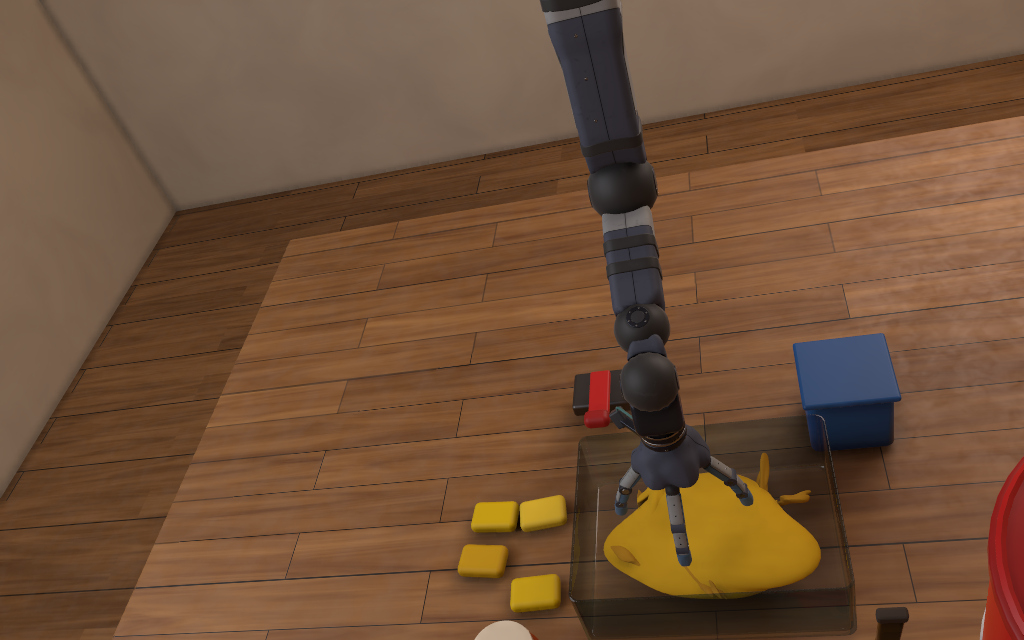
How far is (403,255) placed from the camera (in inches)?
82.18

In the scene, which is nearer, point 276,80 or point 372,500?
point 372,500

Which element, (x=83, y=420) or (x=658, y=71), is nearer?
(x=83, y=420)

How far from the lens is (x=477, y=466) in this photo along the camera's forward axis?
1.56 metres

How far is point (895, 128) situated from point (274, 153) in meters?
2.46

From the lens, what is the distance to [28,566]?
9.051 feet

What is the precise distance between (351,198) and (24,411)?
4.829 ft

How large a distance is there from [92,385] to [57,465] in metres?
0.38

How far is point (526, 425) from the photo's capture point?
5.254 feet

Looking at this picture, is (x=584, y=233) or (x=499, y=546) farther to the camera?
(x=584, y=233)

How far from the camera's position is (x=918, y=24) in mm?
3201

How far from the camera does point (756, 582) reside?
1.19 meters

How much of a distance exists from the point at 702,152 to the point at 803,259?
1.72 m

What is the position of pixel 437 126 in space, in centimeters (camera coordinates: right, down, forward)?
(-30.5, -79.1, 370.2)

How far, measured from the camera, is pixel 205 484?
5.644 ft

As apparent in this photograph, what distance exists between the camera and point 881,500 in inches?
51.41

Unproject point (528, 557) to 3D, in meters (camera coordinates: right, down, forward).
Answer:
(0.026, 0.368, 1.402)

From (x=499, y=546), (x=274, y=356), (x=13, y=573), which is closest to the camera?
(x=499, y=546)

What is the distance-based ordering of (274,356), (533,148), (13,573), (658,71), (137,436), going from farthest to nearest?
(533,148)
(658,71)
(137,436)
(13,573)
(274,356)

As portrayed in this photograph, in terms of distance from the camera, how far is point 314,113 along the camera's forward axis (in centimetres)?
372.1

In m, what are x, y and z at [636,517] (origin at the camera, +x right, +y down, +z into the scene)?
(0.182, 0.288, 1.321)

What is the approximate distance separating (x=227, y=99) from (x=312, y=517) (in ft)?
8.55

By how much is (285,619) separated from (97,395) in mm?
2190
